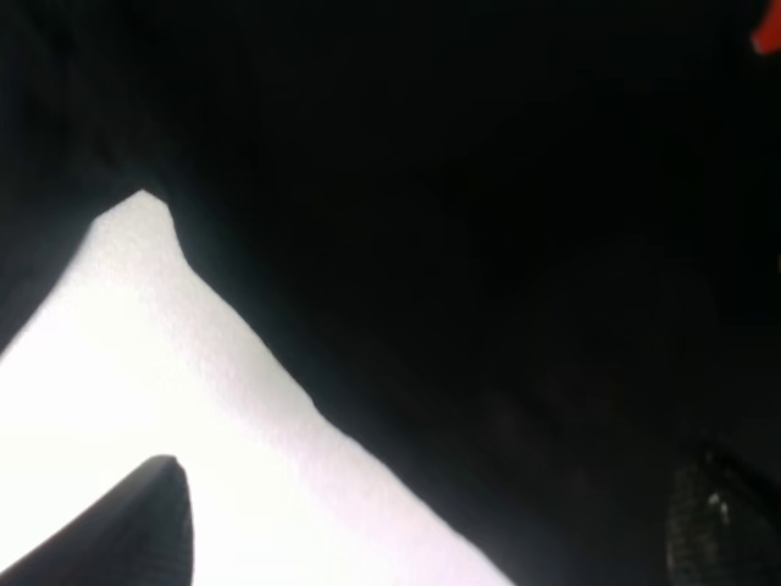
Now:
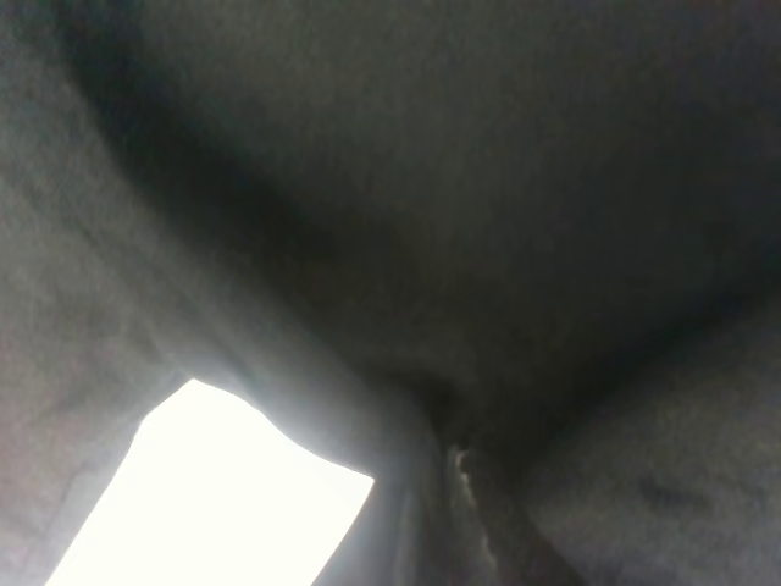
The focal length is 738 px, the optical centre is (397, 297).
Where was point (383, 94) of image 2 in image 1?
out of view
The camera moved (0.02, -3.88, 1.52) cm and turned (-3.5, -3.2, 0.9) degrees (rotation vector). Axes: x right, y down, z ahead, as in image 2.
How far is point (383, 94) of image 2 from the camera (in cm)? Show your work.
Same point in image 1: out of view, so can't triangulate
Estimated depth ≈ 11.7 cm
